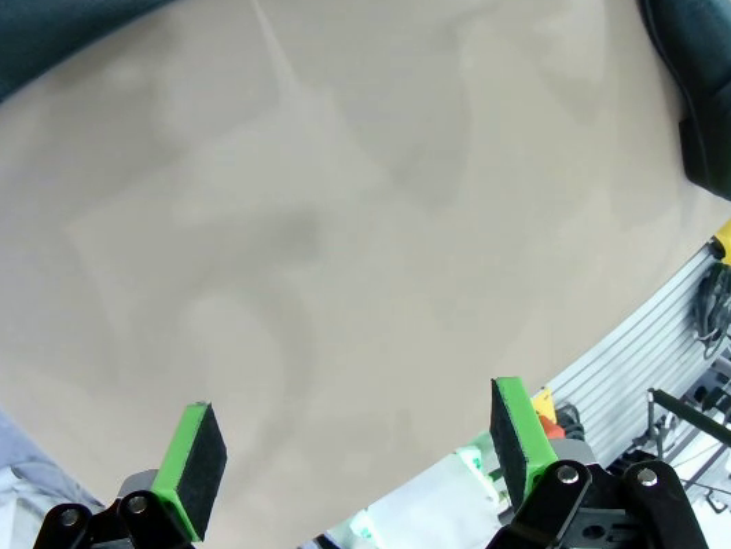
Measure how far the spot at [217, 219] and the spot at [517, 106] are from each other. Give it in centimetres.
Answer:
19.4 cm
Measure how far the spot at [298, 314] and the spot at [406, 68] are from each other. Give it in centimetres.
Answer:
15.1 cm
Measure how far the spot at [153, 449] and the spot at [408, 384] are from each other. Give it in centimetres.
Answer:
17.7 cm
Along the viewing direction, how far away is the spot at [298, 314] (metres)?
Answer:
0.285 m
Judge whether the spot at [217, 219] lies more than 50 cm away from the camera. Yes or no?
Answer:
no
